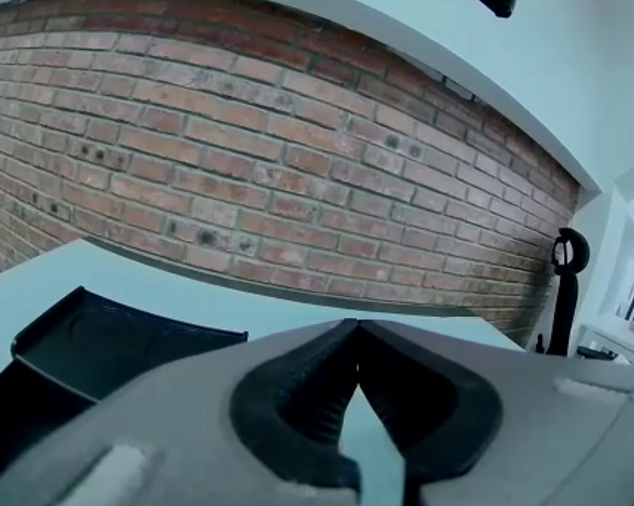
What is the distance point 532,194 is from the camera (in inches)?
23.27

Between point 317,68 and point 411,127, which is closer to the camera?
point 317,68

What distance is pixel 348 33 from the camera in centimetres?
37.7

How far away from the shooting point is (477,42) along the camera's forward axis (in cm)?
29.0

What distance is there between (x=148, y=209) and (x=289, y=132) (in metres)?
0.377

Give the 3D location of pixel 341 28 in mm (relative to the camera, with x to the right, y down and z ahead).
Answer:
(39, -533, 372)

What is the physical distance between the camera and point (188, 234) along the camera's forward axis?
0.502 metres

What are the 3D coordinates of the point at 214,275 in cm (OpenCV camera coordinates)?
(-24.3, 5.8, 52.5)

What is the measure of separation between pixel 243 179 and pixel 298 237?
7.19 inches

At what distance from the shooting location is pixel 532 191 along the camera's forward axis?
1.928 ft

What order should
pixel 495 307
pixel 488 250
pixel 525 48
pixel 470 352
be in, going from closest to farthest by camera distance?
1. pixel 470 352
2. pixel 525 48
3. pixel 488 250
4. pixel 495 307

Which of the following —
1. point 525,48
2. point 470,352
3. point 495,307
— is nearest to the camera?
point 470,352

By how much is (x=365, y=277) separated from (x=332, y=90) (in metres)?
0.478

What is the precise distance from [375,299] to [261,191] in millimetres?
415

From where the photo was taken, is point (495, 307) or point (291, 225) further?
point (495, 307)

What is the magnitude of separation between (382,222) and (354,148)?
0.657 feet

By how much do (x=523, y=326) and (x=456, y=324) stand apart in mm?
671

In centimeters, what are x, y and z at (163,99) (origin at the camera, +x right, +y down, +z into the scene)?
(-36.6, -32.6, 39.5)

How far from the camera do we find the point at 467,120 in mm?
479

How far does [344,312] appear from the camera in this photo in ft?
1.710

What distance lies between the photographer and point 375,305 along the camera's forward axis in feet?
1.927

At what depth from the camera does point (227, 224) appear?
505 mm

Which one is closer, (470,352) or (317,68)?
(470,352)
